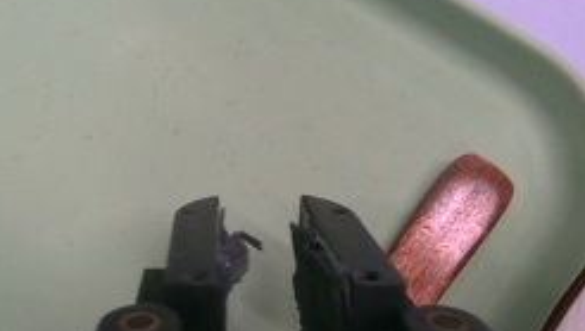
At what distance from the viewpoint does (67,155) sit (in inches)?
4.96

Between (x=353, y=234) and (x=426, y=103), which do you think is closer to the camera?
(x=353, y=234)

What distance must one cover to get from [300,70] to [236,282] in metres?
0.058

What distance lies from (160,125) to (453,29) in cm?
8.0

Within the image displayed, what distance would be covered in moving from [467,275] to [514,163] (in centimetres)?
3.2

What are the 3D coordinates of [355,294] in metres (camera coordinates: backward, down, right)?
(-0.074, 0.018, 0.009)

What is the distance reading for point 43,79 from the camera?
0.132 meters

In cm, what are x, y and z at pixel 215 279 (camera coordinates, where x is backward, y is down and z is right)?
(-7.4, 1.7, -1.1)

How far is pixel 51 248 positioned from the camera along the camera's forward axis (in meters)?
0.118

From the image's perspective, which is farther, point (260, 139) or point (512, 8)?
point (512, 8)

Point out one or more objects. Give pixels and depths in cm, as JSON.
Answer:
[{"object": "brown wooden spoon", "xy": [453, 217], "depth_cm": 12.7}]

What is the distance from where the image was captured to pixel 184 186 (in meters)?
0.127

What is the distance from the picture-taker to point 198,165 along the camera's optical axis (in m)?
0.129

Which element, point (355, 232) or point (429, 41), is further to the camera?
point (429, 41)

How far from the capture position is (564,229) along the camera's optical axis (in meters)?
0.131

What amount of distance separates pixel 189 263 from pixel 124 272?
0.160 feet

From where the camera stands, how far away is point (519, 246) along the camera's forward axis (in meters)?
0.132

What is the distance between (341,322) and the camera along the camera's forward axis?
0.075 meters
